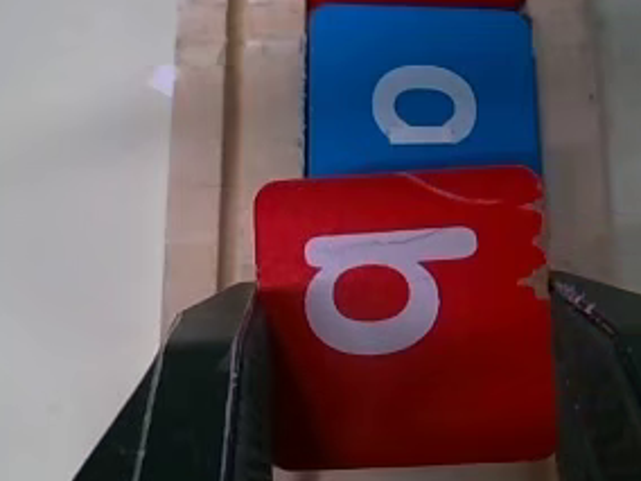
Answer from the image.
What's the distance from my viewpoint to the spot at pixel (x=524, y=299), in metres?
Looks like 0.094 metres.

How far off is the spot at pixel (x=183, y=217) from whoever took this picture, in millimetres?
It's 125 millimetres away.

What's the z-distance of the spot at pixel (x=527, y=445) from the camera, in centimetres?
That's 9.2 centimetres.

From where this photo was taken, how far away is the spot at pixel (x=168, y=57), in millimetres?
Its depth is about 134 millimetres.

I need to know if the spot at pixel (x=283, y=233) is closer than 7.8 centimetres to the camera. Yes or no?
No

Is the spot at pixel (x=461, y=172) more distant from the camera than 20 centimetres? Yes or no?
No

